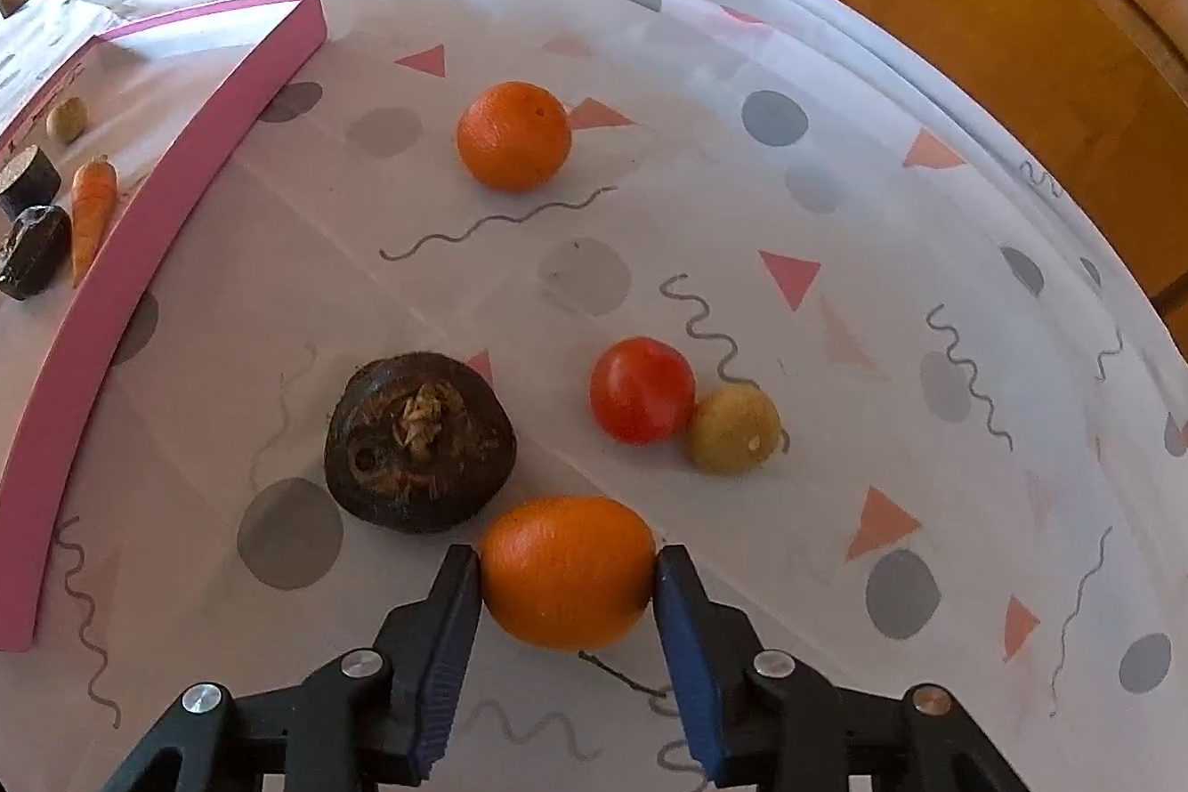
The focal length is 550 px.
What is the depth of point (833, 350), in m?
0.177
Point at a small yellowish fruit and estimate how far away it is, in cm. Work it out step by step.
Position in the image: (733, 429)
Edges: (734, 383), (734, 476)
Size in pixels = 476 - 383 = 93 px
Physical size ≈ 2.5 cm
Depth = focal length × physical size / size in pixels = 550 × 2.5 / 93 = 14.8 cm
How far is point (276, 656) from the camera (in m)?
0.121
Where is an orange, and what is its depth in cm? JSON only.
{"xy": [569, 594], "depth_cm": 10.7}
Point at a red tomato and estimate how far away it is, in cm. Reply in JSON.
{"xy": [642, 389], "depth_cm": 14.2}
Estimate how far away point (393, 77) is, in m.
0.202
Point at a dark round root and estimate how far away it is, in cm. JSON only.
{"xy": [419, 456], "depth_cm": 12.3}
